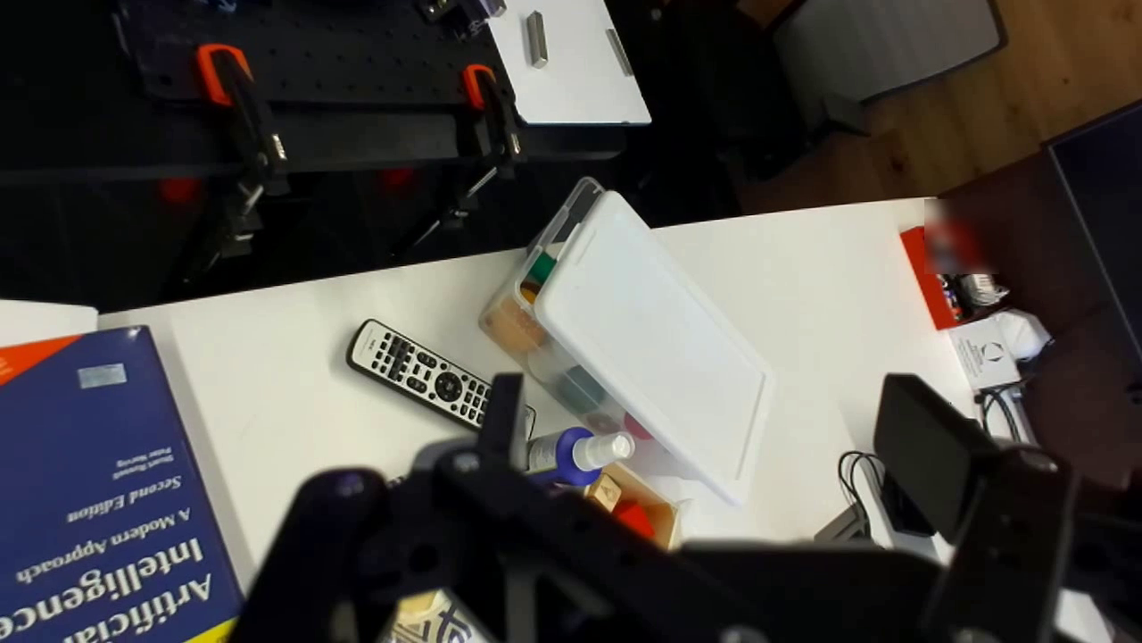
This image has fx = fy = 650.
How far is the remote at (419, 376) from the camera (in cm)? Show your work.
Real size ≈ 5.0 cm
Edge pixels: (409, 396), (432, 351)
Size in the image = √((432 − 409)² + (396 − 351)²) = 51 px
Distance = focal length × real size / size in the image = 650 × 5.0 / 51 = 63.7 cm
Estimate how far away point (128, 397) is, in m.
0.455
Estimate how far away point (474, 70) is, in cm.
58.7
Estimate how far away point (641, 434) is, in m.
0.748
